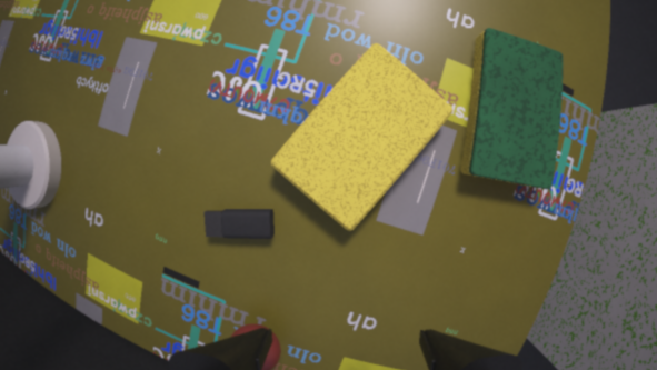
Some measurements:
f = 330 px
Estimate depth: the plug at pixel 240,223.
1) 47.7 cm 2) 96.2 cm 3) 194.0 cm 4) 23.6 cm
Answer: 4
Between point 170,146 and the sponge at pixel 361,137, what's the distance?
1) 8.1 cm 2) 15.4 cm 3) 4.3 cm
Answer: 2
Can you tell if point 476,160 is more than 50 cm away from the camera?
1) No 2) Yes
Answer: 1
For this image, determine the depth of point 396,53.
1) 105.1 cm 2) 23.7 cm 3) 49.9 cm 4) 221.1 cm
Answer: 2
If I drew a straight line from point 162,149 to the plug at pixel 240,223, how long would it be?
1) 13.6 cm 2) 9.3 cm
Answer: 2
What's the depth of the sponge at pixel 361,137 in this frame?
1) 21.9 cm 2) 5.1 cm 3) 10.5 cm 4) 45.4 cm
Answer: 1
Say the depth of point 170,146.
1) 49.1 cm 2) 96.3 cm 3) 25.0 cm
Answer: 3
